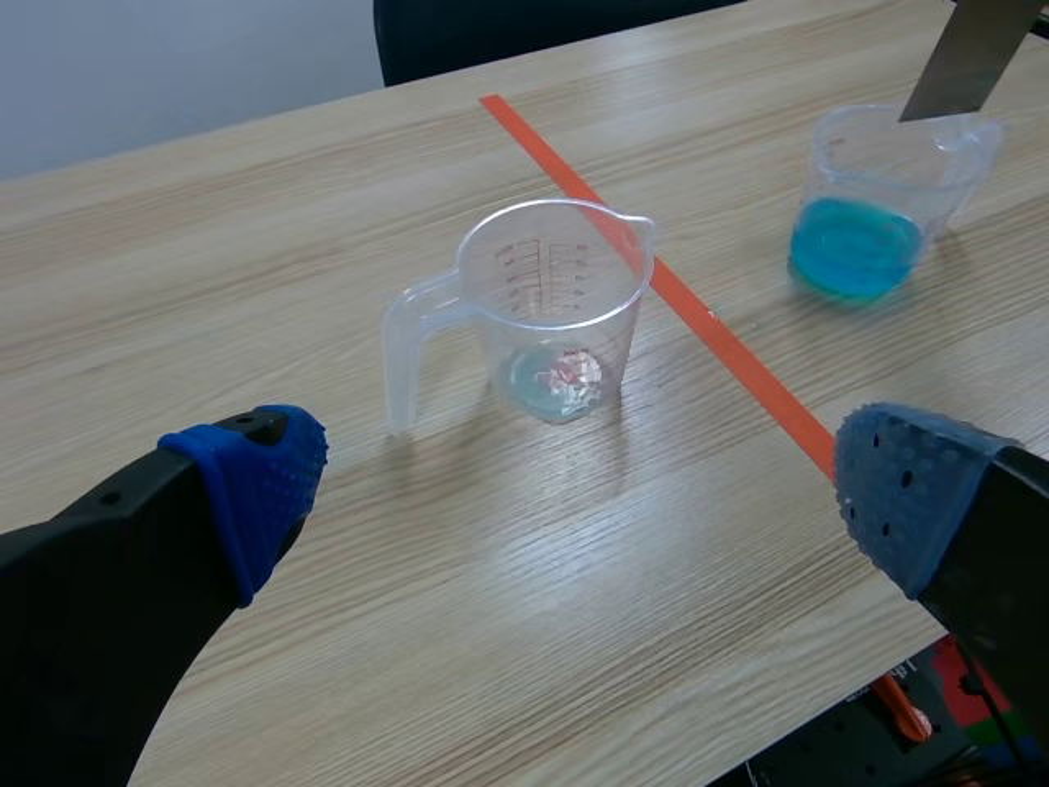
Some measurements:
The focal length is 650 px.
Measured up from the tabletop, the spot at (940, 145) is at three inches.
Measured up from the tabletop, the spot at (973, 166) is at three inches.
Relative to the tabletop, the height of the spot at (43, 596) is nine inches.
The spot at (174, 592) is eight inches above the tabletop.
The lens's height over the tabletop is eleven inches.
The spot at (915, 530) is eight inches above the tabletop.
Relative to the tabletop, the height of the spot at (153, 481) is nine inches.
